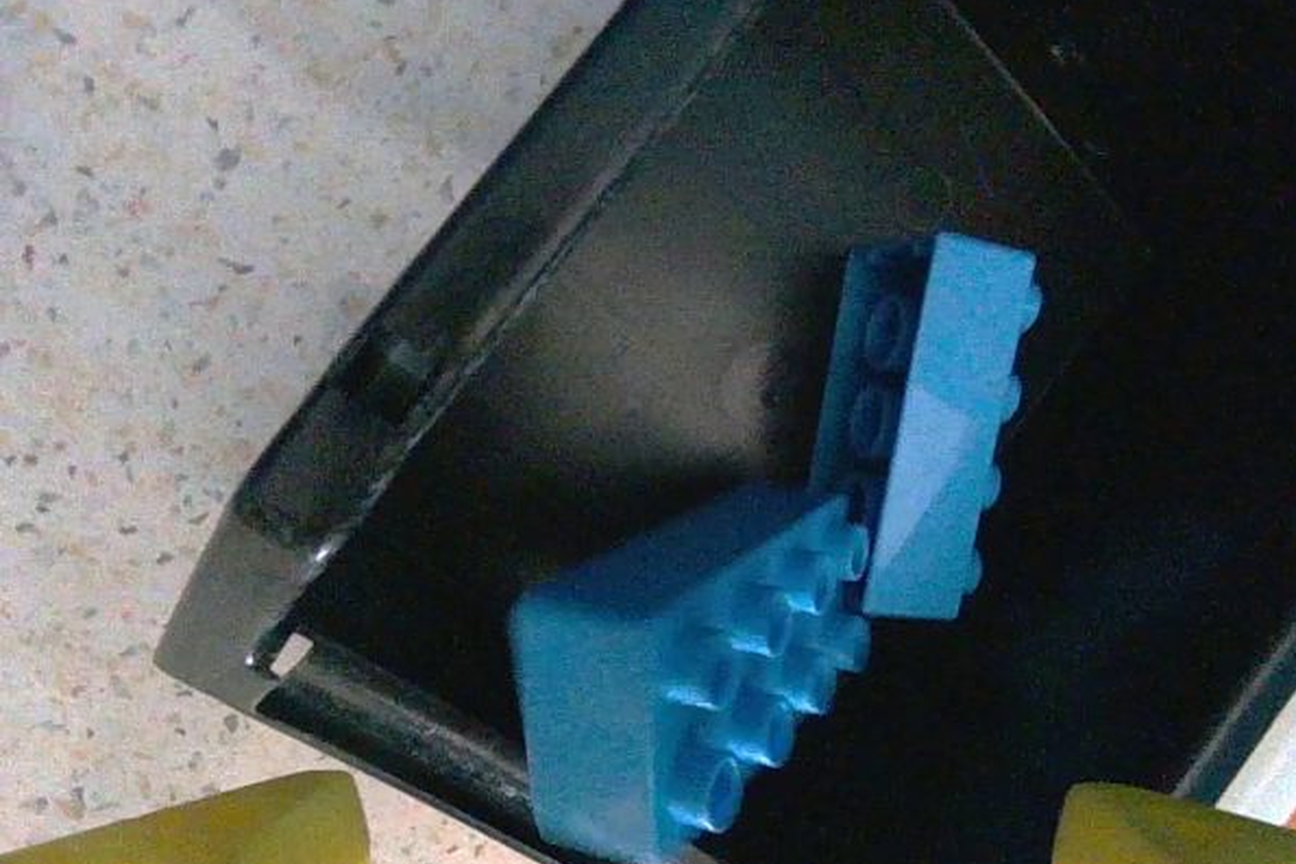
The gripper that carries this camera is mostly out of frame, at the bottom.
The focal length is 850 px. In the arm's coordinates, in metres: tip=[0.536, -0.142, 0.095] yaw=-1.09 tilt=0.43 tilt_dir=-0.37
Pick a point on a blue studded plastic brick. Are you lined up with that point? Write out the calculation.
Blue studded plastic brick: at (922, 392)
Where the gripper would land: (690, 793)
Error right in the picture ≈ 0.052 m
Error up in the picture ≈ 0.044 m
Picture right, in the arm's axes = (cos(yaw), sin(yaw)) = (cos(-1.09), sin(-1.09)) = (0.462, -0.887)
Picture up, in the arm's axes = (-sin(yaw), cos(yaw)) = (0.887, 0.462)
Move = error right × picture right + error up × picture up = 0.052 × (0.462, -0.887) + 0.044 × (0.887, 0.462) = (0.063, -0.026) m
Goal = tip + move = (0.536, -0.142) + (0.063, -0.026) = (0.599, -0.168) m
Length of the move = √(0.063² + (-0.026)²) = 0.068 m
Lined up (within 0.02 m)? 0.068 ≥ 0.02, so no
